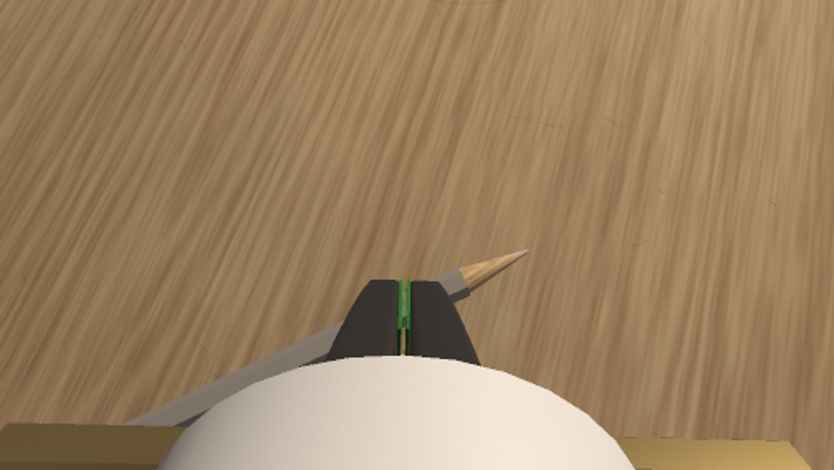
quick check: pixel x=788, y=201 left or right of the tool tip
Right, I think.
How far in front of the end effector tip, along its axis, is pixel x=788, y=201 (meters)?
Roughly 0.032 m.
